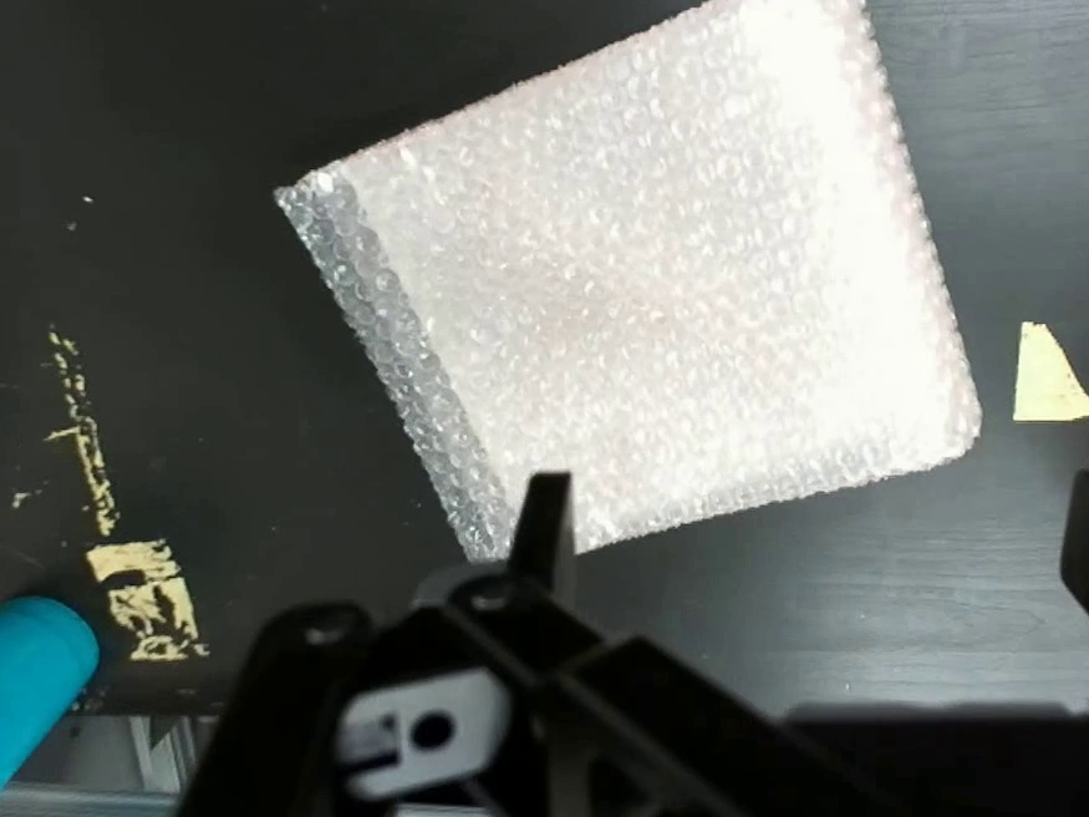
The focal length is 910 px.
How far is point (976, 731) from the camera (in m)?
0.094
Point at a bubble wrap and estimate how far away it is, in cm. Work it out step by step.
Location: (622, 253)
Edge pixels: (402, 414), (917, 192)
Span in pixels = √((917 - 402)² + (414 - 192)²) = 561 px
Real span ≈ 26.5 cm
Depth = focal length × real span / span in pixels = 910 × 26.5 / 561 = 43.0 cm
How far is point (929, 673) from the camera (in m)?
0.499
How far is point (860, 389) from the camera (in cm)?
40.5
